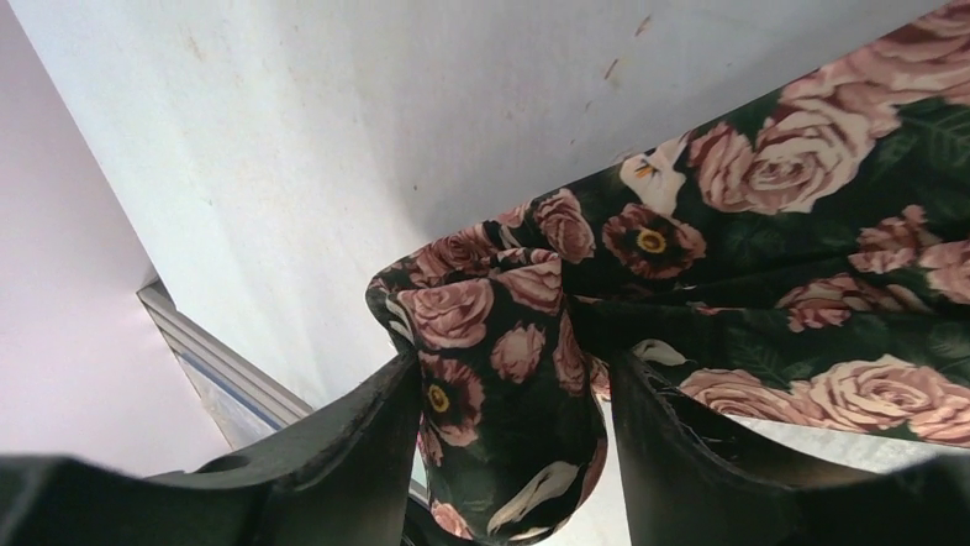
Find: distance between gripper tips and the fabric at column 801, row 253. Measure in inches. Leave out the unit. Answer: 3.0
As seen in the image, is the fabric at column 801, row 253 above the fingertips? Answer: yes
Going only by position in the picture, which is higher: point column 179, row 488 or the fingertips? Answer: the fingertips
